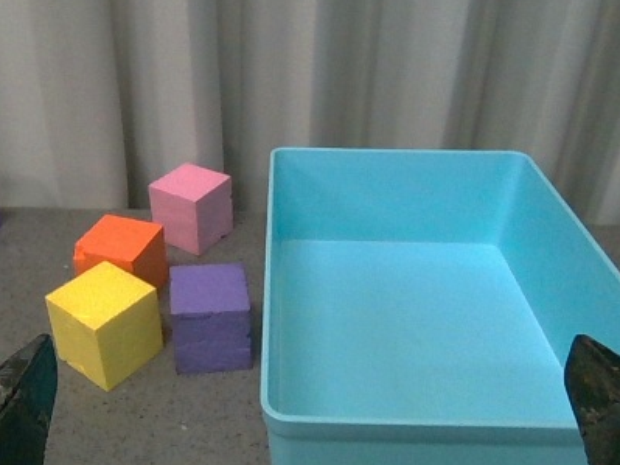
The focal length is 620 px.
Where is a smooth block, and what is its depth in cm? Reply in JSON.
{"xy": [193, 196], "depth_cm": 59.0}
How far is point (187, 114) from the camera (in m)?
0.637
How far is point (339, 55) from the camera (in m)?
0.642
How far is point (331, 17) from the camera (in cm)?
60.5
